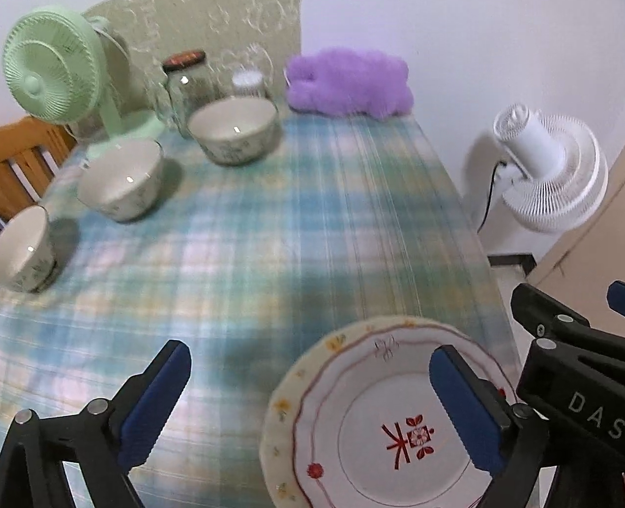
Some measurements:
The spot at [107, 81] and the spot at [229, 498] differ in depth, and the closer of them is the spot at [229, 498].
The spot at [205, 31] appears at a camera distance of 418 millimeters.
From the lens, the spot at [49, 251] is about 277 millimeters away.
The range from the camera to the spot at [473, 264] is 324 millimeters.
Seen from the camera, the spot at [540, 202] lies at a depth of 486 millimeters.
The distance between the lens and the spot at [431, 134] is 645 millimeters.
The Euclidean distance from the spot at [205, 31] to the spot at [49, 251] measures 450 millimeters.
